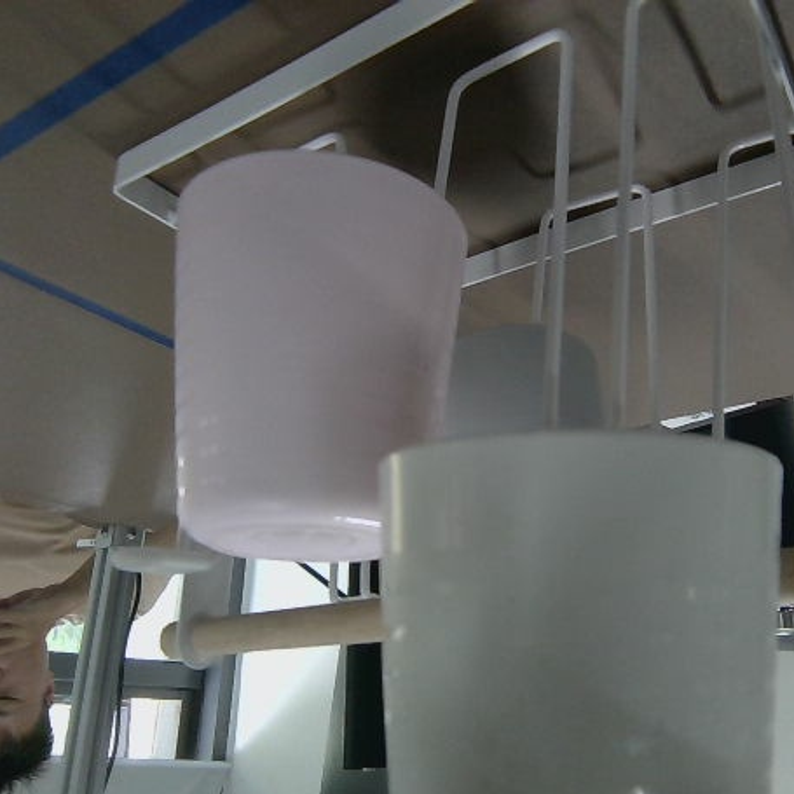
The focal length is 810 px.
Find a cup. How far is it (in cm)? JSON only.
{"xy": [580, 580], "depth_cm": 10.7}
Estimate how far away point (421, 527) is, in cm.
12.0
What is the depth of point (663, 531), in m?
0.109
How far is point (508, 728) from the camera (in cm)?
10.8
